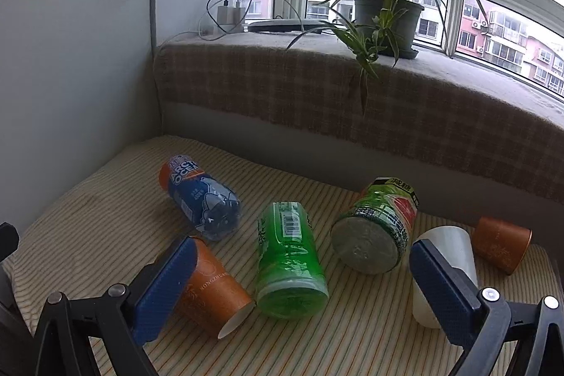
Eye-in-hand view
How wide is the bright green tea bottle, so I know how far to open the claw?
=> about 2in
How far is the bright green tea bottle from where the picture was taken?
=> about 9in
